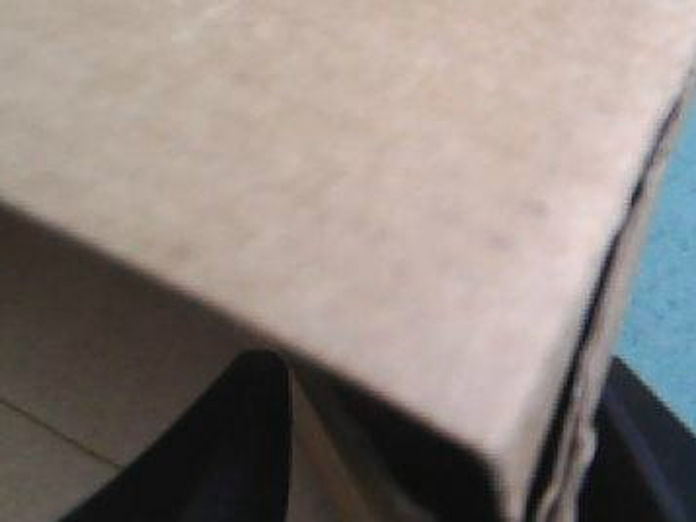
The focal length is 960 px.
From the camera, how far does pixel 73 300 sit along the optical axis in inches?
11.05

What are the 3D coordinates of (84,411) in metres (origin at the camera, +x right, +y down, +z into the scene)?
(-0.070, 0.040, 0.271)

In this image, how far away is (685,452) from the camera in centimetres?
9.4

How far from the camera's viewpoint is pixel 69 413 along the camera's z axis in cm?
27.1

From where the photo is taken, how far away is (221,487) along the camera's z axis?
91 millimetres

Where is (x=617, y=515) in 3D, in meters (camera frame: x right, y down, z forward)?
(0.027, 0.025, 0.098)

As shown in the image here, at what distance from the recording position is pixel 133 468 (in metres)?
0.093

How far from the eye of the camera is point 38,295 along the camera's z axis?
0.924 feet

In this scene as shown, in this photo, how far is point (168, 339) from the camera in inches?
10.87

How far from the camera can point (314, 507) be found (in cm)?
26.1

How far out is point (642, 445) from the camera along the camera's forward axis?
96 millimetres

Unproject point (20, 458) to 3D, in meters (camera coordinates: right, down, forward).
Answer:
(-0.086, 0.051, 0.269)
